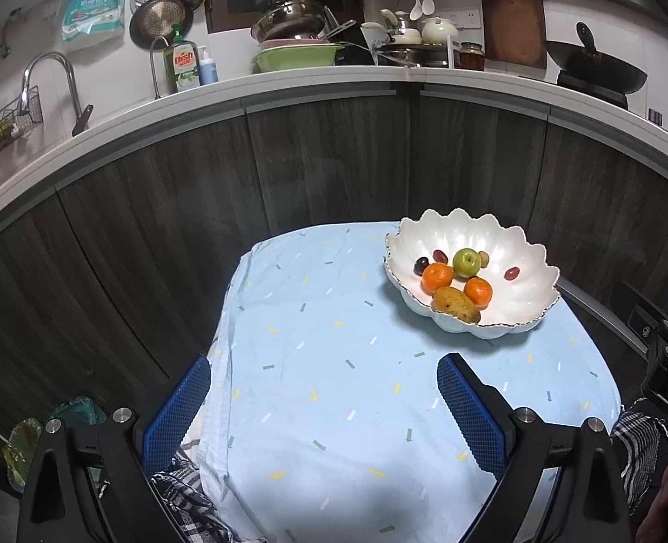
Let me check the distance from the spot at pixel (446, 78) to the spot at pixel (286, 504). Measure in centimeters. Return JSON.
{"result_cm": 80.0}
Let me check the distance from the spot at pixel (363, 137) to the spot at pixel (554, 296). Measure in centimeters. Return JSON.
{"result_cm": 55.1}
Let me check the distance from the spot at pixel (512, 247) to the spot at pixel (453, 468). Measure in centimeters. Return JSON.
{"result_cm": 38.5}
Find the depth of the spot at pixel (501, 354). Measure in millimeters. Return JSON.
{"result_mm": 326}
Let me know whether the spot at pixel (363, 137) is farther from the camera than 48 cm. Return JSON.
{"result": true}
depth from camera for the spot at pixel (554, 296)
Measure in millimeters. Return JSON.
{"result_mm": 309}
